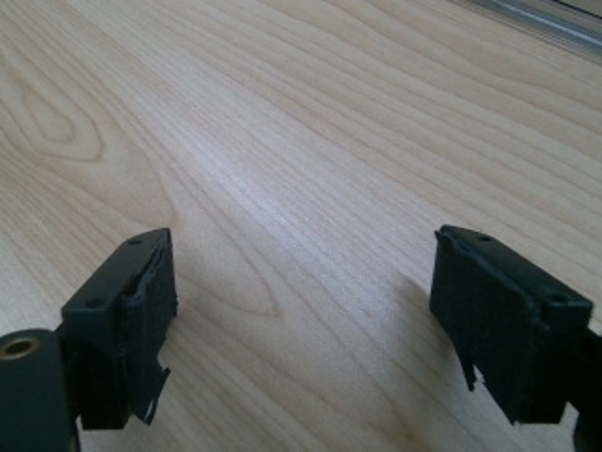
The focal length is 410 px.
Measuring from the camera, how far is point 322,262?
0.371ft

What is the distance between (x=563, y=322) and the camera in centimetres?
6.5

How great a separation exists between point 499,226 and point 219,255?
0.266ft

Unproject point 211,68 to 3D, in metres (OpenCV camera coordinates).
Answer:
(-0.034, -0.059, 0.150)

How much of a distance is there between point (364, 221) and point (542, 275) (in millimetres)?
55

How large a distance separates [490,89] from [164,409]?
0.486 ft

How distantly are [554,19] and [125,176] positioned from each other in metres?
0.178

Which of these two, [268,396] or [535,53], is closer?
[268,396]

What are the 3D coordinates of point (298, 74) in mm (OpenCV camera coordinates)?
(-1, -56, 151)

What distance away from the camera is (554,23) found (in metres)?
0.172

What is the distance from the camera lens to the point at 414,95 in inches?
5.87

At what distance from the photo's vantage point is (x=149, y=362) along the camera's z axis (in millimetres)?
71

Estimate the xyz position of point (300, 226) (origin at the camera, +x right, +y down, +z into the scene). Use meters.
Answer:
(-0.001, 0.000, 0.118)

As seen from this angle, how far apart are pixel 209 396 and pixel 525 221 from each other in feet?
0.331

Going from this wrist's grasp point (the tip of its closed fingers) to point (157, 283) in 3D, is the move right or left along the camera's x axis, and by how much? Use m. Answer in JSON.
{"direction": "left", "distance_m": 0.028}

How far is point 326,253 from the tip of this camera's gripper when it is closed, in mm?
7

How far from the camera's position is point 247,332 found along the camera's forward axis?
0.102 meters

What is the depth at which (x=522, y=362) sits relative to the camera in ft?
0.223

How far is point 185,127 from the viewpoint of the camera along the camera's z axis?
5.31 inches

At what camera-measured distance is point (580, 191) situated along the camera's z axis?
0.131 metres

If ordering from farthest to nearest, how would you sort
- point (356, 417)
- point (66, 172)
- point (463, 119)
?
point (463, 119)
point (66, 172)
point (356, 417)

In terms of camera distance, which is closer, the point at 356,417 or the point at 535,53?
the point at 356,417

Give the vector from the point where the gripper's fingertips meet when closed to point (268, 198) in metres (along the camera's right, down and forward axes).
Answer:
(-0.010, -0.017, 0.010)

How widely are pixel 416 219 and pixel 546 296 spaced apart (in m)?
0.058

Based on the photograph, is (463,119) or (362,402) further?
(463,119)

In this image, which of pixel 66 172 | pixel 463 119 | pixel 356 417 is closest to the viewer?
pixel 356 417

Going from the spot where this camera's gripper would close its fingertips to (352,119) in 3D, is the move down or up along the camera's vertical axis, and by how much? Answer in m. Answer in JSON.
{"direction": "up", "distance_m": 0.045}
